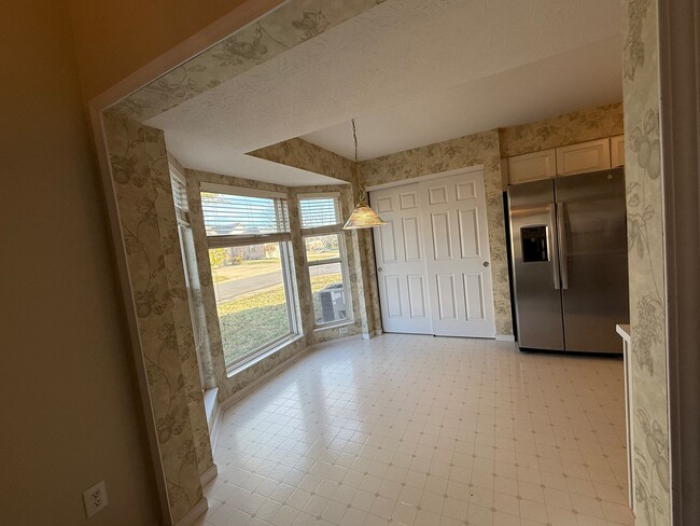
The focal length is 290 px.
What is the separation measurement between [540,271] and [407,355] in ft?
5.65

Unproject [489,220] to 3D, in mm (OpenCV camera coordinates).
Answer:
(1675, -511, 3504)

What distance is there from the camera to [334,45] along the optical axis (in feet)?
4.02

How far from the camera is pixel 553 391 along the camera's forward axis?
2.43 metres

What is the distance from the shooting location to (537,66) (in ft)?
6.83

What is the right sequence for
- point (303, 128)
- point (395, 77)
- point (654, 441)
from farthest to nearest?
point (303, 128) > point (395, 77) > point (654, 441)

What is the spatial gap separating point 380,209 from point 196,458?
137 inches

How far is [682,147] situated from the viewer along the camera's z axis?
0.53 metres

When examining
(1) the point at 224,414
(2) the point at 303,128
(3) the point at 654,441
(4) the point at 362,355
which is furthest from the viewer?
(4) the point at 362,355

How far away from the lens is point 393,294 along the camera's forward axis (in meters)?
4.30

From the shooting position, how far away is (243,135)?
200cm

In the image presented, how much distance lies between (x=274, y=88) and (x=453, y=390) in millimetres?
2663

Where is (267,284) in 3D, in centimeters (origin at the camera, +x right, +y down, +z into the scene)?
(-99, 25, 352)

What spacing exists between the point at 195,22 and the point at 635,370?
1.69 m

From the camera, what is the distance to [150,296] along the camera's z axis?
4.74ft

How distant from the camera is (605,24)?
127 centimetres

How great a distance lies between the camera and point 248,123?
1829mm

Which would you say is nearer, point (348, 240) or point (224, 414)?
point (224, 414)

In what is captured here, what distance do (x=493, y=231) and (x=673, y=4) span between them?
319 cm

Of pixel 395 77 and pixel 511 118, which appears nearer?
pixel 395 77

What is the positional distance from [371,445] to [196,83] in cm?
229

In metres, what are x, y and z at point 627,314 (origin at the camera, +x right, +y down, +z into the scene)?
(2.63, 0.49, 2.77)

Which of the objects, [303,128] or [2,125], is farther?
[303,128]
